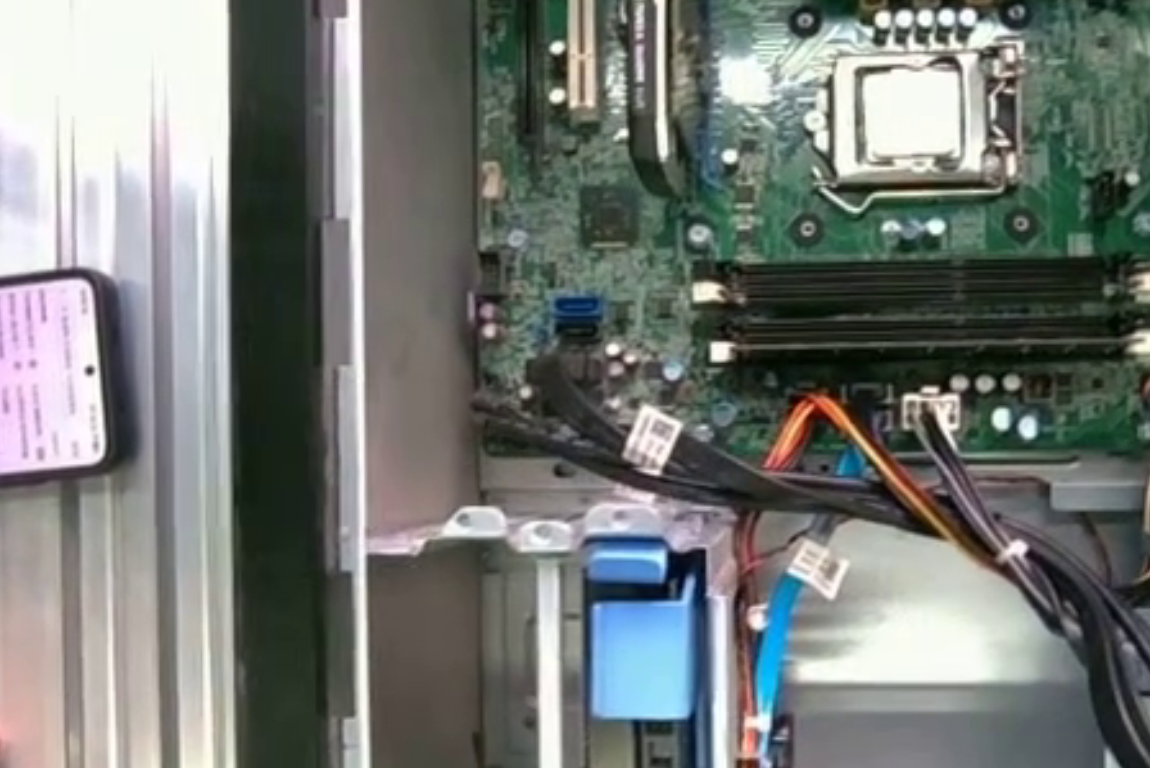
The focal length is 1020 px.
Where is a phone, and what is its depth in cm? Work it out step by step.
Location: (11, 355)
Endpoints: (1, 278), (19, 482)
Size in the image = √((19 − 1)² + (482 − 278)²) = 205 px
Actual size ≈ 8.0 cm
Distance = focal length × actual size ÷ size in the image = 1020 × 8.0 ÷ 205 = 39.8 cm
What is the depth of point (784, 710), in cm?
37.9
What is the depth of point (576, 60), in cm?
35.5
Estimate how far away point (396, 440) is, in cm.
29.4
